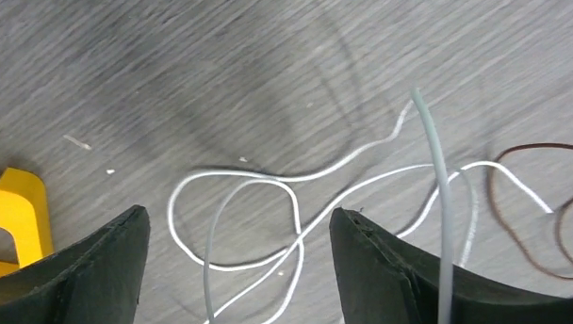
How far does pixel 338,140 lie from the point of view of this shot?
0.182 m
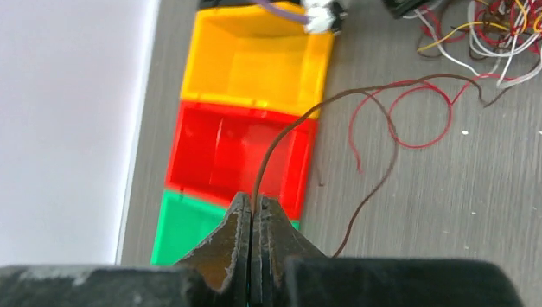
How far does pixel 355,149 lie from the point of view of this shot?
0.443 m
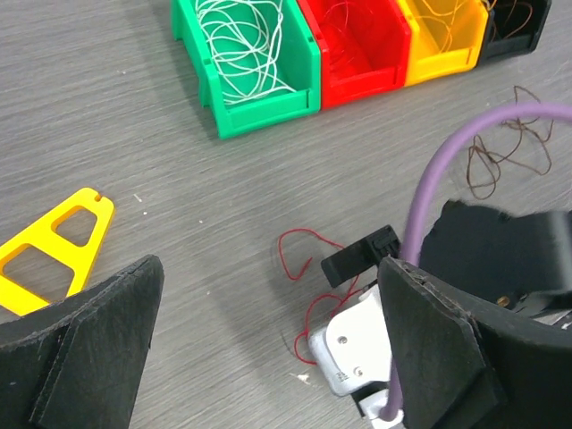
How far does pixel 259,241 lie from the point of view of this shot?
0.413 m
